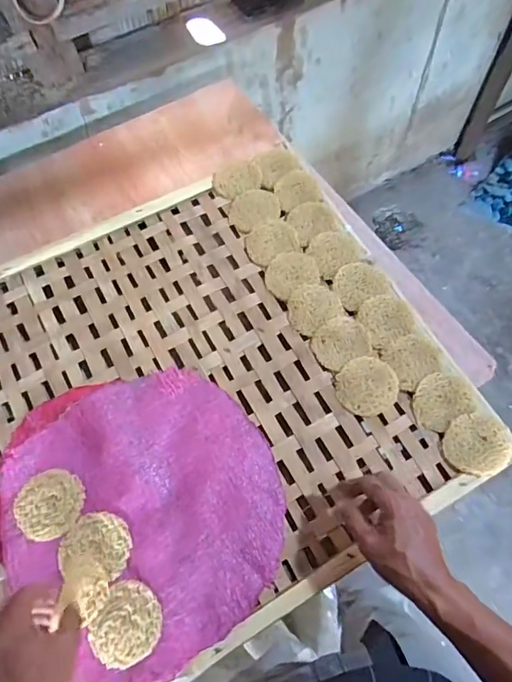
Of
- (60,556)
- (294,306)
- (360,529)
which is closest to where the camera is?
(360,529)

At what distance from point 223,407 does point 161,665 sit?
0.293m

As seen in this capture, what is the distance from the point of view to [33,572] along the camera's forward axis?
53.2cm

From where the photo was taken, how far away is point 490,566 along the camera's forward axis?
1.202 m

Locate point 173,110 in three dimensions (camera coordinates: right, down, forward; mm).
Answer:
(-156, -436, 896)

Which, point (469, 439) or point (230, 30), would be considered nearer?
point (469, 439)

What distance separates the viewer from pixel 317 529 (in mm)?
570

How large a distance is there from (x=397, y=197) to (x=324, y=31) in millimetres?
735

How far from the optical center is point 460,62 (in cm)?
135.6

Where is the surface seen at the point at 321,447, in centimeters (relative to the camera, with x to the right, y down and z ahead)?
(8.5, 13.7, 61.2)

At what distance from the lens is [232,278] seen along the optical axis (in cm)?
71.3

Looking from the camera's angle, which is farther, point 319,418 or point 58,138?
point 58,138

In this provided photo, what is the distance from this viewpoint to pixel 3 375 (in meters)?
0.651

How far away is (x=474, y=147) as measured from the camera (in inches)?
65.06

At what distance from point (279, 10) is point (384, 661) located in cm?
108.7

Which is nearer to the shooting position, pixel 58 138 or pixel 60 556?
pixel 60 556

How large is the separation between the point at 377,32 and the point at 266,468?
3.424 feet

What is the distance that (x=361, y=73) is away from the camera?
1.174 meters

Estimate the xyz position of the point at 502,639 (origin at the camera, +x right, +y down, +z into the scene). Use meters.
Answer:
(0.207, 0.251, 0.399)

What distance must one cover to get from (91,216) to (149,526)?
0.509 m

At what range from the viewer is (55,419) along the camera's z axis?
61.2 centimetres

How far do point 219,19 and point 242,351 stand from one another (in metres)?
0.711

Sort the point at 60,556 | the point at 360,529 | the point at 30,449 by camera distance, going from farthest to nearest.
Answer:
the point at 30,449
the point at 60,556
the point at 360,529
